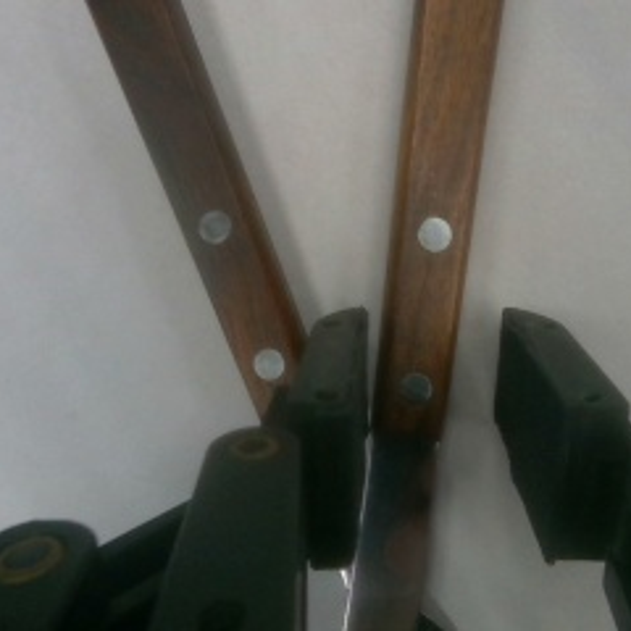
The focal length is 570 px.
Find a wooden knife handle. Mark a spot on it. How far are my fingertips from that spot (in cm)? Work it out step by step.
Where the fingertips would meet: at (428, 349), depth ≈ 11.2 cm
Wooden knife handle: at (140, 24), depth ≈ 10.3 cm
Ahead = object depth − fingertip depth = 10.3 − 11.2 = -0.9 cm
Right of the fingertips ≈ -5.3 cm
Down from the fingertips ≈ -5.9 cm
Straight-line distance = √(ahead² + right² + down²) = √((-0.9)² + (-5.3)² + (-5.9)²) = 8.0 cm
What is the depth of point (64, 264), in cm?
11.6
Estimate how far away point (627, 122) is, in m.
0.109
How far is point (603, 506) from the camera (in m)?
0.070
